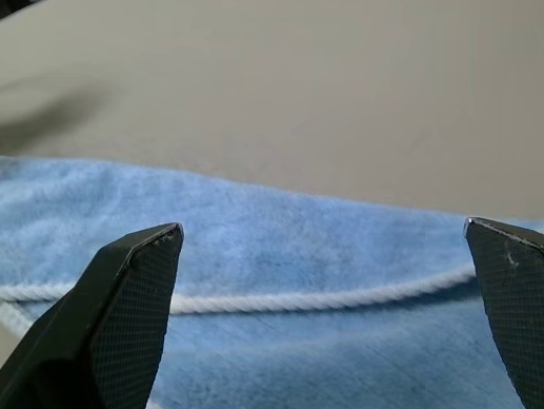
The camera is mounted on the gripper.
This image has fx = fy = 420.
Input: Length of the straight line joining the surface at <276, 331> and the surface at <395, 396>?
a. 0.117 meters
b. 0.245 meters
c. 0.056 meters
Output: c. 0.056 meters
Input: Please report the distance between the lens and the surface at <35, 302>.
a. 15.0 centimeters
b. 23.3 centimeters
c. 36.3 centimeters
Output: b. 23.3 centimeters
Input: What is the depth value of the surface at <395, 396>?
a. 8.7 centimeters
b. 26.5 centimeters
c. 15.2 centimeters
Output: c. 15.2 centimeters
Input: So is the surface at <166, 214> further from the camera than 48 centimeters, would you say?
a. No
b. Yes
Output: a. No
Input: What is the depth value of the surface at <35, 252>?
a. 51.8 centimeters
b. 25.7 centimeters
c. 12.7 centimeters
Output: b. 25.7 centimeters
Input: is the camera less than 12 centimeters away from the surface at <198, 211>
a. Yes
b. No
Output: b. No
